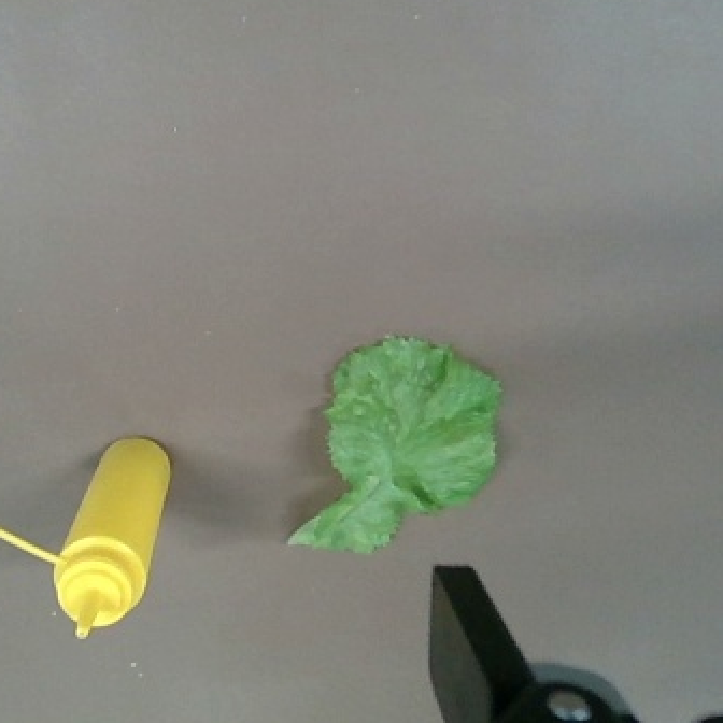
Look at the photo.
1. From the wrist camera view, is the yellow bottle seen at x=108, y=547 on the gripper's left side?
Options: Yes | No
Yes
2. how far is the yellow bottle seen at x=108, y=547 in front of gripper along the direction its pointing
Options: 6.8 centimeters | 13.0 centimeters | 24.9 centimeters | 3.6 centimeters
24.9 centimeters
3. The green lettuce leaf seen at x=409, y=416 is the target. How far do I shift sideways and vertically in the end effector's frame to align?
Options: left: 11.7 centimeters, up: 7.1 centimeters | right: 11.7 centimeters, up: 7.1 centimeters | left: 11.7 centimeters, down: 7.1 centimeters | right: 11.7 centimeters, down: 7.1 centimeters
right: 11.7 centimeters, down: 7.1 centimeters
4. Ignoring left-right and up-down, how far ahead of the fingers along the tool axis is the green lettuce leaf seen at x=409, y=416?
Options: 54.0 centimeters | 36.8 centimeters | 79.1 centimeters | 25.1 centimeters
36.8 centimeters
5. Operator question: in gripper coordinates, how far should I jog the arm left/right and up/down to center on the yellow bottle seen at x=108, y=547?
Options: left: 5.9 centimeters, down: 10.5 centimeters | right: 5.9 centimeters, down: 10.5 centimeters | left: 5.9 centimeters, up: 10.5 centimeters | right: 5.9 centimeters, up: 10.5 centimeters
left: 5.9 centimeters, down: 10.5 centimeters
